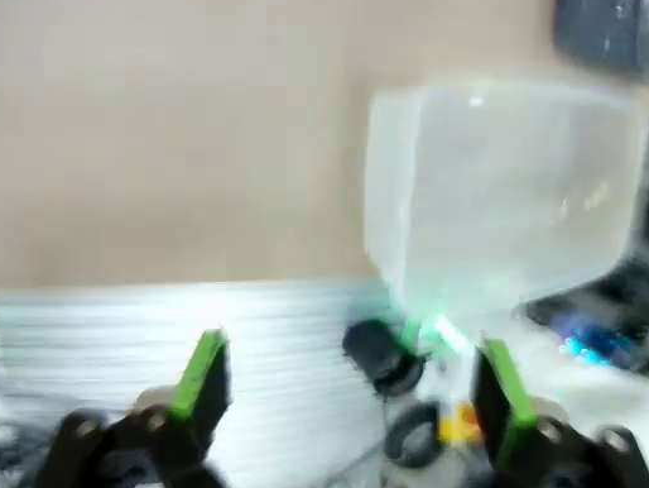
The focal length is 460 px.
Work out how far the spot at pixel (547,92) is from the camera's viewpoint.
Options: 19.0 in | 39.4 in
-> 19.0 in
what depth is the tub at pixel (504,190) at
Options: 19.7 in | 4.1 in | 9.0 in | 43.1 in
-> 19.7 in
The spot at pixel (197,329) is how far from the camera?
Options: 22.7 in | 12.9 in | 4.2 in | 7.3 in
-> 22.7 in
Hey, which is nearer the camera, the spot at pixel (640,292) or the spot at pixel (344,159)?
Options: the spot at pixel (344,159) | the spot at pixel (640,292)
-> the spot at pixel (344,159)
